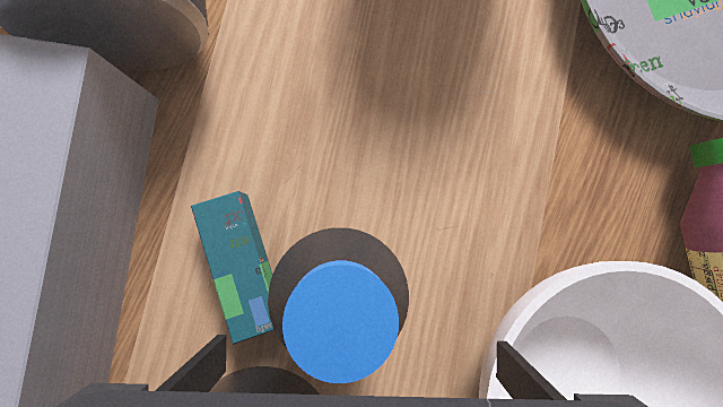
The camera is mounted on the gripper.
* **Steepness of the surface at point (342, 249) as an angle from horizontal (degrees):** 62
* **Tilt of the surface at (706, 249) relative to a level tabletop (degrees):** 89
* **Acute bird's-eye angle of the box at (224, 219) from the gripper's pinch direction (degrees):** 71
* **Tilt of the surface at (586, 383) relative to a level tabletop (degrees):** 0
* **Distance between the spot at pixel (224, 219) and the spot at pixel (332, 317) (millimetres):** 110
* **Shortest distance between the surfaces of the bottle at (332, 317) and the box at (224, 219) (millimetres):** 10
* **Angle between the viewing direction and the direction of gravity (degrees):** 6
